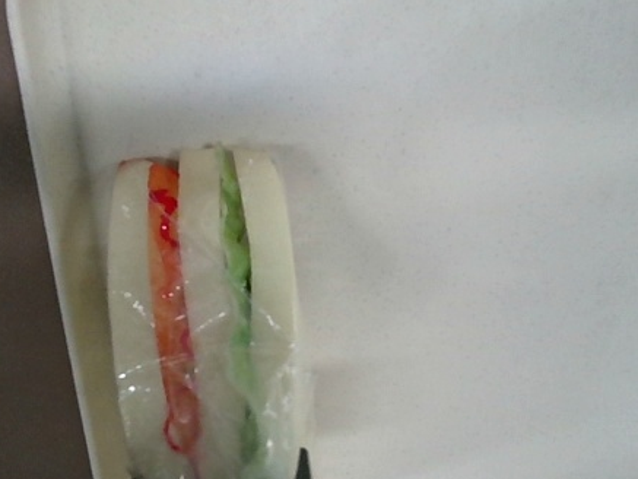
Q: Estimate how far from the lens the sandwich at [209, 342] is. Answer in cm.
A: 13.1 centimeters
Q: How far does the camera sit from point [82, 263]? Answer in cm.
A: 18.5 centimeters
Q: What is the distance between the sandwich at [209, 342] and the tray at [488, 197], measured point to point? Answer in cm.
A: 11.2 centimeters
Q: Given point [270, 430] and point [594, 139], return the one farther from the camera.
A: Point [594, 139]
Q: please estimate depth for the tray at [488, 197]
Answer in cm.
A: 19.6 centimeters
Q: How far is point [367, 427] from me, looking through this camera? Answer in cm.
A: 21.7 centimeters
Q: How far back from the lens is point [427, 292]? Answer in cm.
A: 20.3 centimeters
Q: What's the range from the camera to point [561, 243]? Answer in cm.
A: 20.4 centimeters
